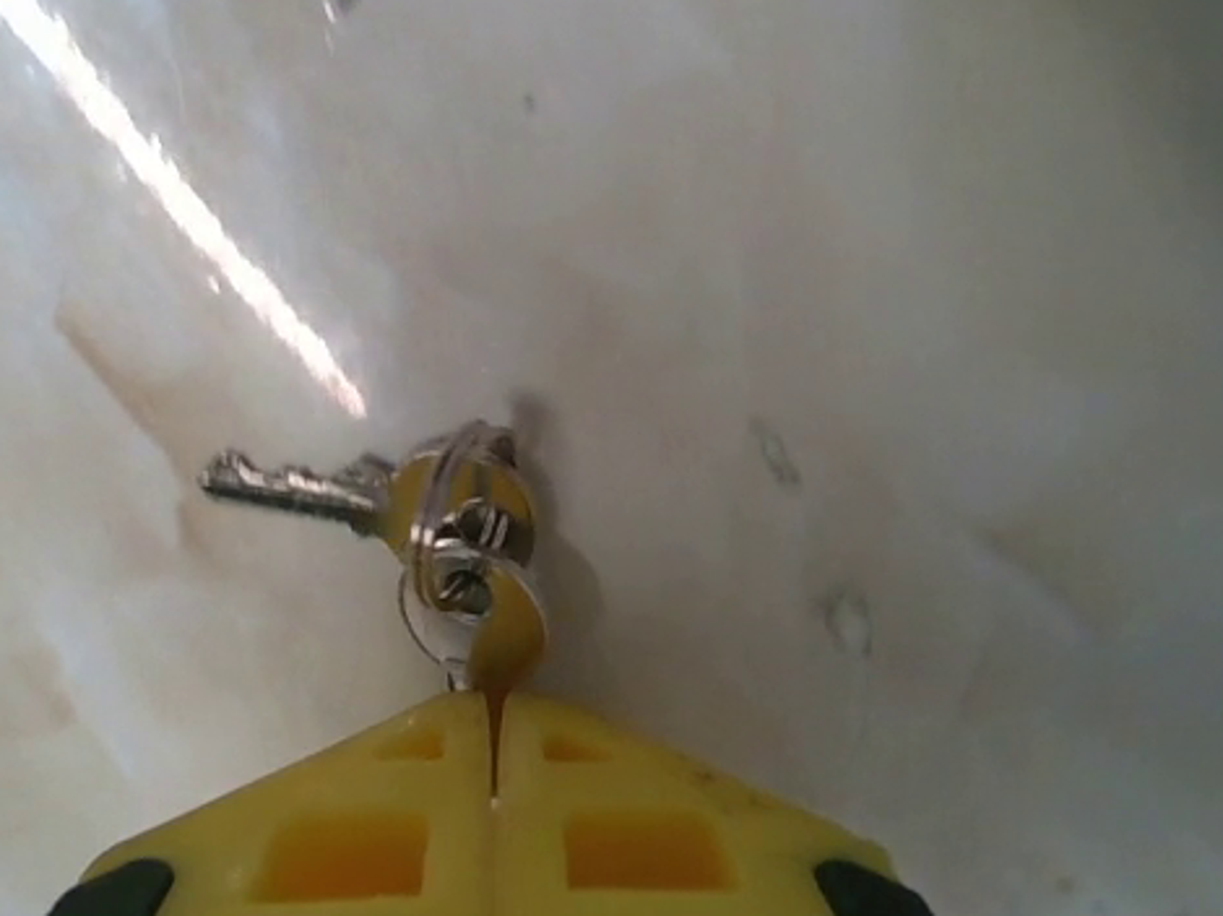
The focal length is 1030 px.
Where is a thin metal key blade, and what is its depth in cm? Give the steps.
Position in the image: (349, 495)
Edge pixels: (212, 461), (384, 504)
Size in pixels = sqrt((384 - 212)^2 + (504 - 461)^2) = 177 px
True size: about 1.6 cm
Distance from the camera = focal length * true size / size in pixels = 1030 * 1.6 / 177 = 9.3 cm
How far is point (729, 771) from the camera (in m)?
0.094
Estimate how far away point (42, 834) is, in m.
0.108
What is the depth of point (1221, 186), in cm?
7.4
